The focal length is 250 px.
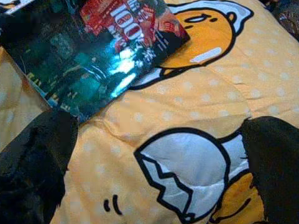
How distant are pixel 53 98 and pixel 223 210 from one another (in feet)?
0.744

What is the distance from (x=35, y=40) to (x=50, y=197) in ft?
0.749

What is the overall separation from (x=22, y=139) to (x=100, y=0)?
25.6 centimetres

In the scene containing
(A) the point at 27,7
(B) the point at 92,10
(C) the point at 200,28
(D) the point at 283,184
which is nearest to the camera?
(D) the point at 283,184

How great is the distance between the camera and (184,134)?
268 mm

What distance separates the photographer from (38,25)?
0.254m

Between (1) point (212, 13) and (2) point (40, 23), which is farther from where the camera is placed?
(1) point (212, 13)

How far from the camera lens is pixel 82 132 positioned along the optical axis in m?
0.267

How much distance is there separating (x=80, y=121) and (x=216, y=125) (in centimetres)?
14.5

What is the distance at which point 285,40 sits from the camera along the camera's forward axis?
35.5 centimetres

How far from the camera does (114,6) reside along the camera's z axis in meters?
0.297

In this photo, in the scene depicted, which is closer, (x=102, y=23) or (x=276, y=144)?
(x=276, y=144)

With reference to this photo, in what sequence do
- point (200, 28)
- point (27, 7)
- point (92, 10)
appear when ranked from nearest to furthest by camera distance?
point (27, 7) < point (92, 10) < point (200, 28)

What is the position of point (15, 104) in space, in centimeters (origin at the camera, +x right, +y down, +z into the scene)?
(-14.2, -0.7, 26.2)

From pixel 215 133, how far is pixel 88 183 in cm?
14.2

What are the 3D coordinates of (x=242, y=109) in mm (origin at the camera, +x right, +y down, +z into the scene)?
(104, -3, 286)

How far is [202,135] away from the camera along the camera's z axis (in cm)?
27.1

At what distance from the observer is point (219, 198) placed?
28.3 centimetres

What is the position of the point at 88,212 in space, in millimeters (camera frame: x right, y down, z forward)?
(-62, 102, 257)

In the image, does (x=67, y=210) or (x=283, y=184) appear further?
(x=67, y=210)

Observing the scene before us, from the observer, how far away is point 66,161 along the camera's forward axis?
0.087m

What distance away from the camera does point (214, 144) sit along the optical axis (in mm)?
271
